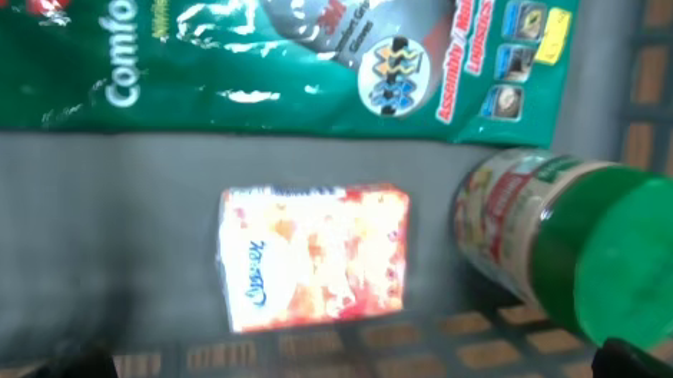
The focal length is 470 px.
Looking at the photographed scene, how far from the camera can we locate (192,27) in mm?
176

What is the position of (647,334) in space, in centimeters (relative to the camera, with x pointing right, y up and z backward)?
(11.1, -5.2, -15.8)

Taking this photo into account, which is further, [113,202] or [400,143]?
[400,143]

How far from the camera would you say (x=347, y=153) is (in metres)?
0.210

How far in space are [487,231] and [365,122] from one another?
0.071 meters

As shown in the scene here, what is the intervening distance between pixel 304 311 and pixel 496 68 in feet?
0.459

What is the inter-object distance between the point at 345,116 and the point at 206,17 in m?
0.065

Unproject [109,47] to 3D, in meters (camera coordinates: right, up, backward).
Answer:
(-0.081, 0.051, -0.172)

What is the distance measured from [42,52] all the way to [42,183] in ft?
0.165

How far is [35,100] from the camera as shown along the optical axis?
17.3 centimetres

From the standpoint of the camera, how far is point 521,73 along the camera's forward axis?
0.686 ft

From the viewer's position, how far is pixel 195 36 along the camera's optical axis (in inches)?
6.95

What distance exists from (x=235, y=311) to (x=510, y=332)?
127mm

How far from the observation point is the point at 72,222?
190mm

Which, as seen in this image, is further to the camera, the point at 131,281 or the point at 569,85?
the point at 569,85

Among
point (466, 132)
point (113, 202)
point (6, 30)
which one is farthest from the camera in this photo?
point (466, 132)

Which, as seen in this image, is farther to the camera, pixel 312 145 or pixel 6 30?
pixel 312 145

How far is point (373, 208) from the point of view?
0.208m

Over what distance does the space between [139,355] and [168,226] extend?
58mm

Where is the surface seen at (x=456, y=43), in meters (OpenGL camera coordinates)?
(0.051, 0.062, -0.198)

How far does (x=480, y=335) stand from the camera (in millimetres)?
212

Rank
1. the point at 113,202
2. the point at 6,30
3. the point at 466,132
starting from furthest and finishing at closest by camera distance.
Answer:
the point at 466,132 > the point at 113,202 > the point at 6,30

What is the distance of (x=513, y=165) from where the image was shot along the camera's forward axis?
205 mm
